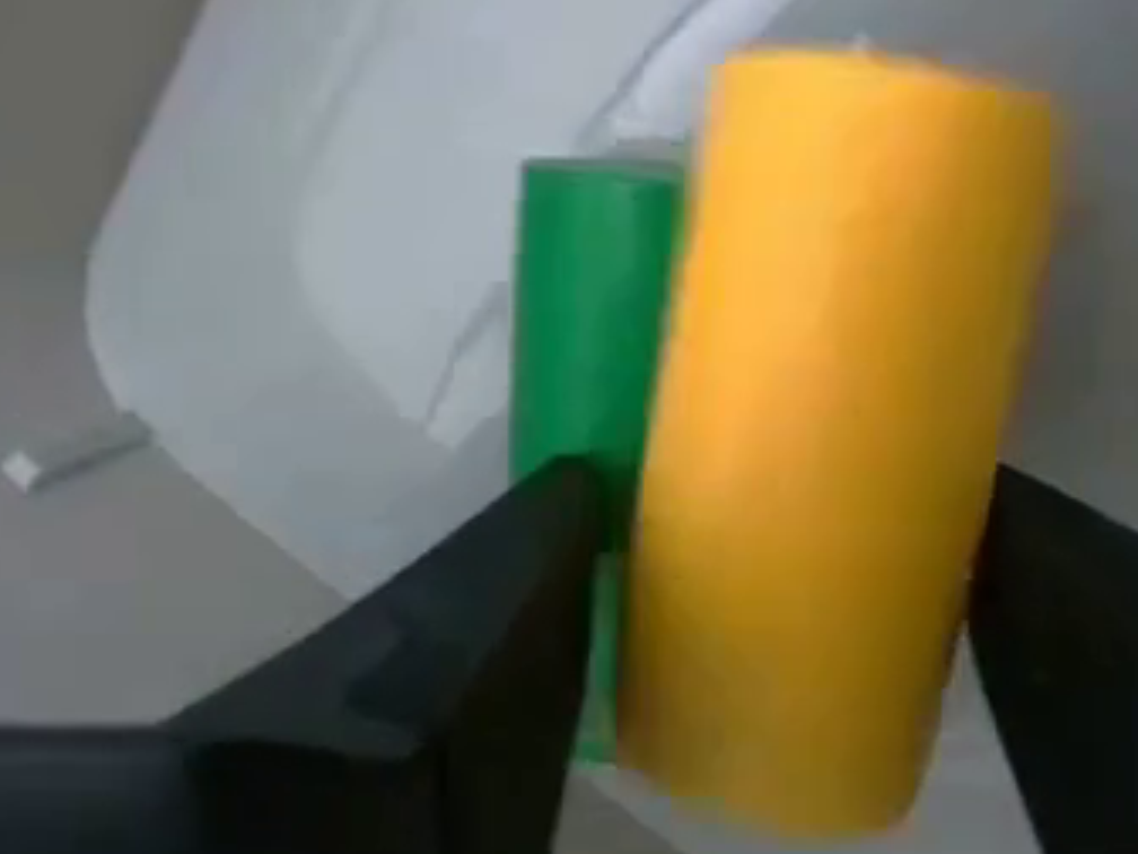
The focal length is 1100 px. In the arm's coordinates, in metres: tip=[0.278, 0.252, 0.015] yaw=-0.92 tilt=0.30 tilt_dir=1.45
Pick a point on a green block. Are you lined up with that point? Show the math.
Green block: pixel (587, 357)
Where the gripper would land: (780, 525)
Error right in the image ≈ -0.019 m
Error up in the image ≈ 0.017 m
Image right, in the arm's axes = (cos(yaw), sin(yaw)) = (cos(-0.92), sin(-0.92)) = (0.606, -0.796)
Image up, in the arm's axes = (-sin(yaw), cos(yaw)) = (0.796, 0.606)
Move = error right · image right + error up · image up = -0.019 · (0.606, -0.796) + 0.017 · (0.796, 0.606) = (0.002, 0.025) m
Target = tip + move = (0.278, 0.252) + (0.002, 0.025) = (0.280, 0.277) m
Distance to move = √(0.002² + 0.025²) = 0.025 m
Lined up (within 0.02 m)? 0.025 ≥ 0.02, so no
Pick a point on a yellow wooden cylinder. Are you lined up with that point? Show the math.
Yellow wooden cylinder: pixel (838, 421)
Where the gripper would land: (780, 525)
Error right in the image ≈ 0.007 m
Error up in the image ≈ 0.016 m
Image right, in the arm's axes = (cos(yaw), sin(yaw)) = (cos(-0.92), sin(-0.92)) = (0.606, -0.796)
Image up, in the arm's axes = (-sin(yaw), cos(yaw)) = (0.796, 0.606)
Move = error right · image right + error up · image up = 0.007 · (0.606, -0.796) + 0.016 · (0.796, 0.606) = (0.017, 0.004) m
Target = tip + move = (0.278, 0.252) + (0.017, 0.004) = (0.295, 0.256) m
Distance to move = √(0.017² + 0.004²) = 0.017 m
Lined up (within 0.02 m)? 0.017 < 0.02, so yes
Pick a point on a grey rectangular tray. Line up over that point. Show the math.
Grey rectangular tray: pixel (401, 154)
Where the gripper would land: (780, 525)
Error right in the image ≈ -0.049 m
Error up in the image ≈ 0.038 m
Image right, in the arm's axes = (cos(yaw), sin(yaw)) = (cos(-0.92), sin(-0.92)) = (0.606, -0.796)
Image up, in the arm's axes = (-sin(yaw), cos(yaw)) = (0.796, 0.606)
Move = error right · image right + error up · image up = -0.049 · (0.606, -0.796) + 0.038 · (0.796, 0.606) = (0.001, 0.062) m
Target = tip + move = (0.278, 0.252) + (0.001, 0.062) = (0.279, 0.314) m
Distance to move = √(0.001² + 0.062²) = 0.062 m
Lined up before moving (within 0.02 m)? 0.062 ≥ 0.02, so no
